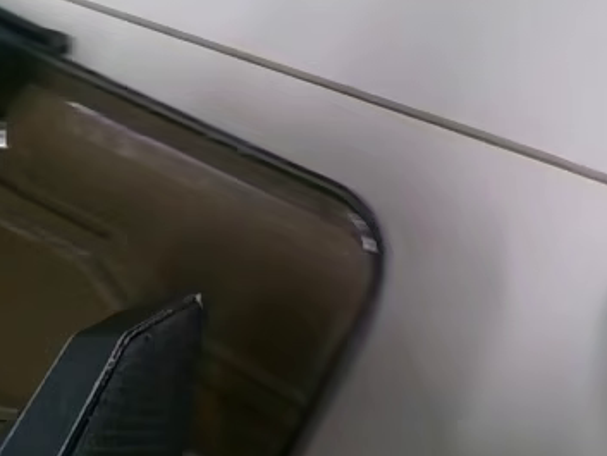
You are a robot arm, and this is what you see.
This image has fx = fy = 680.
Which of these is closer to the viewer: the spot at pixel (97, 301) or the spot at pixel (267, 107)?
spot at pixel (97, 301)
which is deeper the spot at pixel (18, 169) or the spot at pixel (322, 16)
spot at pixel (322, 16)
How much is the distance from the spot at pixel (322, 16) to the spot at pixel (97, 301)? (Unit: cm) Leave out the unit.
7.9
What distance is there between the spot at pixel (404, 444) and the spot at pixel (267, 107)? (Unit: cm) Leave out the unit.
7.1
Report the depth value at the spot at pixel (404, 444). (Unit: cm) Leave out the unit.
10.5
